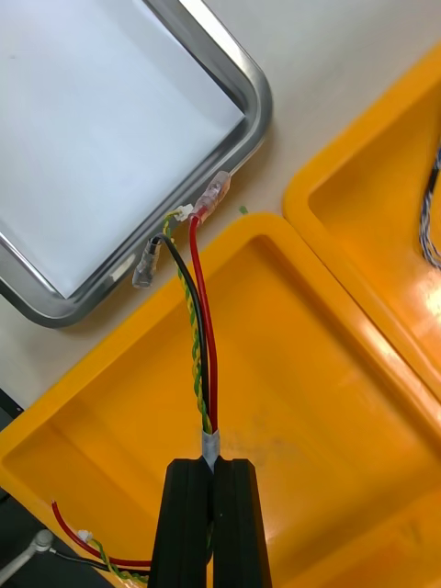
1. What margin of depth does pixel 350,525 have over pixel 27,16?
9.3 centimetres
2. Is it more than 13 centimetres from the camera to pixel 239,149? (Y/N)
Y
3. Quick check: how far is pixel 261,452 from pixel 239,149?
27.1 centimetres
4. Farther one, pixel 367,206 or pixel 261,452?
pixel 261,452
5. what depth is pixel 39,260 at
31.2 centimetres
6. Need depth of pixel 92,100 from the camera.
28.0 centimetres
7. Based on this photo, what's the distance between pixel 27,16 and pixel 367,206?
29.8 centimetres
